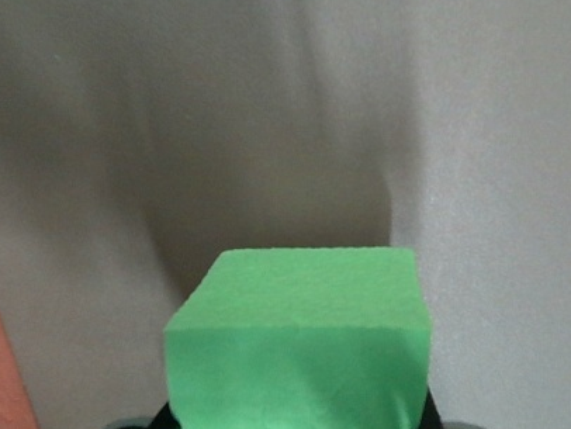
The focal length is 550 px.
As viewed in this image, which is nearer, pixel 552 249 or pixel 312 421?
pixel 312 421

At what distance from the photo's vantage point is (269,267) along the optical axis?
0.155 m

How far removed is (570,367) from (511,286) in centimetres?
4.5

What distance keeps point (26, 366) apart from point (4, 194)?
2.54 inches

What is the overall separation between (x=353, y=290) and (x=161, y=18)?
9.7 cm

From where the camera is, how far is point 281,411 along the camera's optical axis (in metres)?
0.122

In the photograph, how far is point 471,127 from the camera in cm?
17.0

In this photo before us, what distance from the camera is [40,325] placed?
199 mm

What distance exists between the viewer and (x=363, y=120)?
0.561 ft

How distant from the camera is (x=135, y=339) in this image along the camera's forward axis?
0.201 meters

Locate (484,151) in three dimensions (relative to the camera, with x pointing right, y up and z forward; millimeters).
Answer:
(65, 21, 173)

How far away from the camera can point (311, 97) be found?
0.555ft

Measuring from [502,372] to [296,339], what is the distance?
12.1 cm

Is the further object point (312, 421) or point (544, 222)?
point (544, 222)

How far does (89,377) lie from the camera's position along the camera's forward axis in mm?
206

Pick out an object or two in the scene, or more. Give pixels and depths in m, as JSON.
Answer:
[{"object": "green block", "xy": [298, 388], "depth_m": 0.120}]

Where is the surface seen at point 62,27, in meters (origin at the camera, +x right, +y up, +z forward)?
(-0.065, 0.055, 0.165)

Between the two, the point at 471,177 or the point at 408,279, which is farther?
the point at 471,177
